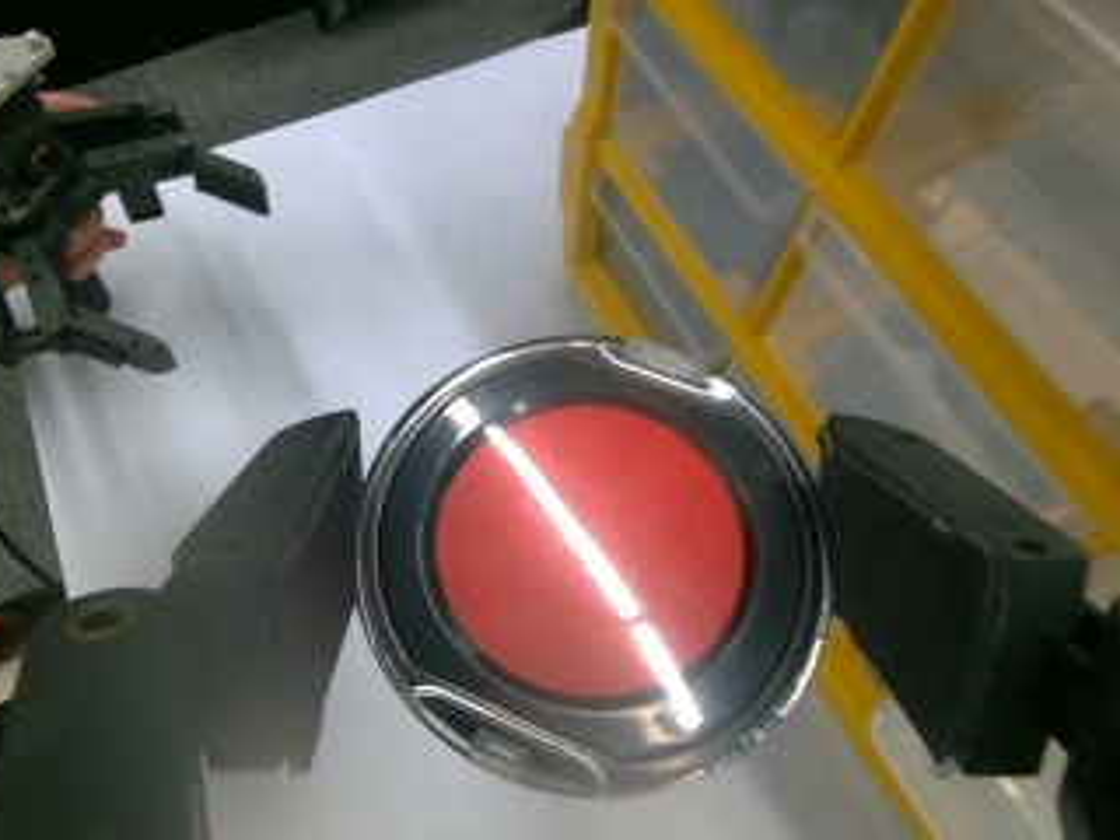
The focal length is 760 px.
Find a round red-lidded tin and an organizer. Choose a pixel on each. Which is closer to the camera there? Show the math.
Round red-lidded tin: pixel (596, 596), depth ≈ 8.3 cm
Organizer: pixel (915, 197), depth ≈ 20.3 cm
Comparison: 8.3 < 20.3
Answer: round red-lidded tin
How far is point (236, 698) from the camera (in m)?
0.07
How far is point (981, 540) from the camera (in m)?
0.07
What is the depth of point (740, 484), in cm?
8.6
